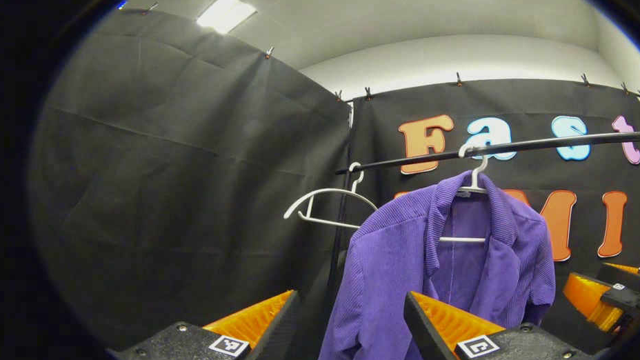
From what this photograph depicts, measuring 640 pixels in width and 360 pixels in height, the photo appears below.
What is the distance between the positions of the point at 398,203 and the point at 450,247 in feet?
0.442

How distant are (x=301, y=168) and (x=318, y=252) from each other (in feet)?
1.423

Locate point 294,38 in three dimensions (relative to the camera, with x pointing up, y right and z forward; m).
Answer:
(1.793, -0.370, 1.990)

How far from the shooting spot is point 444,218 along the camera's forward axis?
12.03 inches

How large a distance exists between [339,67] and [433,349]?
9.257 feet

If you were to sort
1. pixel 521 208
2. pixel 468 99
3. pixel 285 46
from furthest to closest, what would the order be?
pixel 285 46, pixel 468 99, pixel 521 208

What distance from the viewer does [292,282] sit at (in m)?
0.835

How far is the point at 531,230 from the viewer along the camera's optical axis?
0.237 meters

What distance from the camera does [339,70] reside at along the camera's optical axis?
2.339 metres

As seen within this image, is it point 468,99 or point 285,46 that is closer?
point 468,99

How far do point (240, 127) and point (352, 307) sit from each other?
77.1cm

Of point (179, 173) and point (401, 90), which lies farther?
point (401, 90)

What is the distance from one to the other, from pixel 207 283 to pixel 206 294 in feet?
0.157

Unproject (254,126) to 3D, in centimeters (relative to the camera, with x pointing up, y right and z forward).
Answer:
(24.2, -27.0, 83.9)

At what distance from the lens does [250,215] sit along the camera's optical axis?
30.57 inches

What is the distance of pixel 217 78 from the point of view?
0.732 meters

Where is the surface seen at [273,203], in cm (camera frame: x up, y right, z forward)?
(-10.4, -18.5, 85.2)

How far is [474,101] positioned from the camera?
0.796 metres

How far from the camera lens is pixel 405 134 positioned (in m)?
0.985

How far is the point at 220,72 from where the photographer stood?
2.430ft

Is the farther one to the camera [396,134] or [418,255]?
[396,134]

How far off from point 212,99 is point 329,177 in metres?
0.673

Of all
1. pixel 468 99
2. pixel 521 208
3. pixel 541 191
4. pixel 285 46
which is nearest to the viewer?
pixel 521 208
